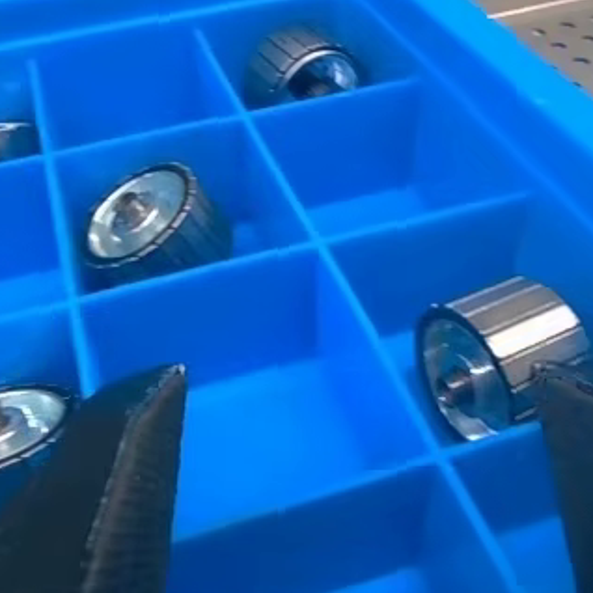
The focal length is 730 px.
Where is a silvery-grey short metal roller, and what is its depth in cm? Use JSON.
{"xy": [483, 344], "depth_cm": 13.1}
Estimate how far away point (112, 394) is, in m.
0.089
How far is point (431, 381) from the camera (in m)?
0.150
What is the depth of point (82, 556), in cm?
6.2
